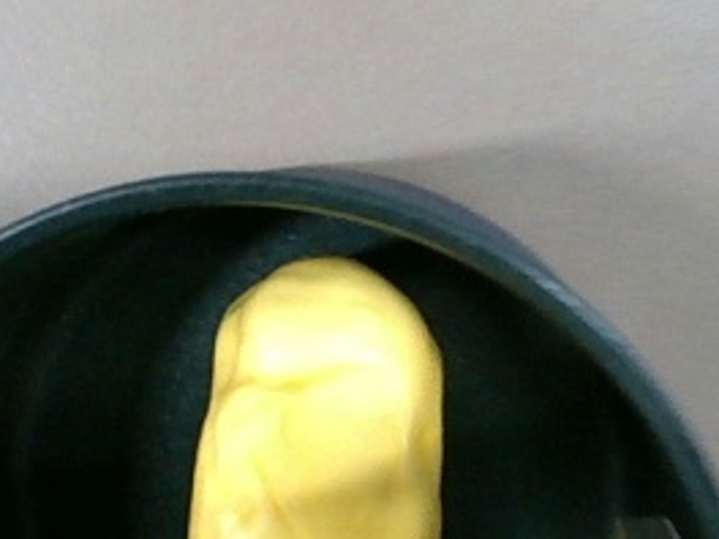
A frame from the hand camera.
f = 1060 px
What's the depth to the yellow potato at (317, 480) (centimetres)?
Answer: approx. 21.1 cm
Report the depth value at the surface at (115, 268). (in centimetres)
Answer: approx. 24.0 cm
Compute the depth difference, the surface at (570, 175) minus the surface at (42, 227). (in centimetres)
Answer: approx. 6.0 cm
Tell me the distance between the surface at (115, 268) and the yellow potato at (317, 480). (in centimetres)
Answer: approx. 6.9 cm
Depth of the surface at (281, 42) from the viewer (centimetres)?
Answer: approx. 24.8 cm
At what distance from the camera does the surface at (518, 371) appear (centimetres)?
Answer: approx. 24.0 cm
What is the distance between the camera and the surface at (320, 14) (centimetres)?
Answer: approx. 24.6 cm
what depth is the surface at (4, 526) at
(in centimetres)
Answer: approx. 25.2 cm
